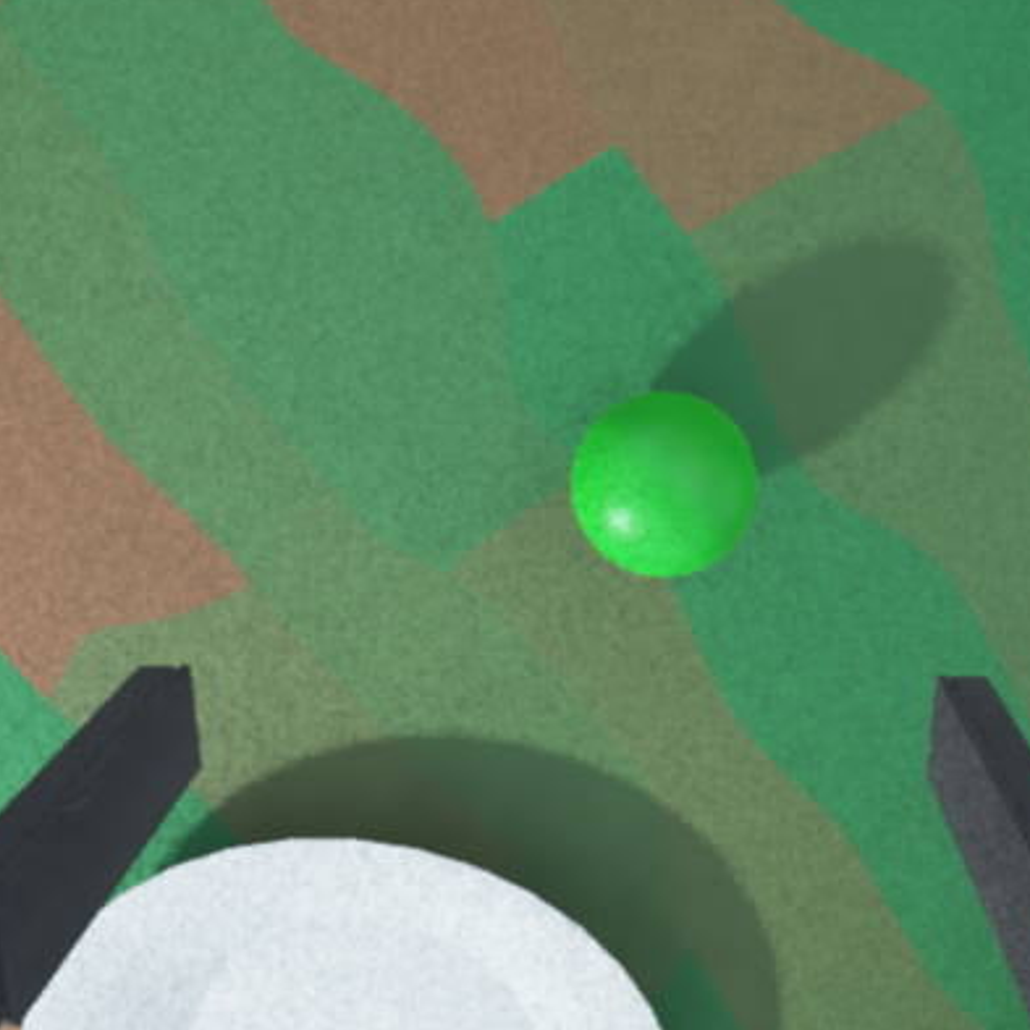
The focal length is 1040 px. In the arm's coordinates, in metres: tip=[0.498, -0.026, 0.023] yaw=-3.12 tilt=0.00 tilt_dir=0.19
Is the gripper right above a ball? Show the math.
Ball: at (664, 483)
Going straight down, the gripper lands at: (595, 510)
Error right in the picture ≈ 0.014 m
Error up in the picture ≈ 0.007 m
Picture right, in the arm's axes = (cos(yaw), sin(yaw)) = (cos(-3.12), sin(-3.12)) = (-1.000, -0.022)
Picture up, in the arm's axes = (-sin(yaw), cos(yaw)) = (0.022, -1.000)
Move = error right × picture right + error up × picture up = 0.014 × (-1.000, -0.022) + 0.007 × (0.022, -1.000) = (-0.014, -0.007) m
New position = tip + move = (0.498, -0.026) + (-0.014, -0.007) = (0.484, -0.033) m
Distance to move = √((-0.014)² + (-0.007)²) = 0.016 m
Lined up (within 0.02 m)? 0.016 < 0.02, so yes
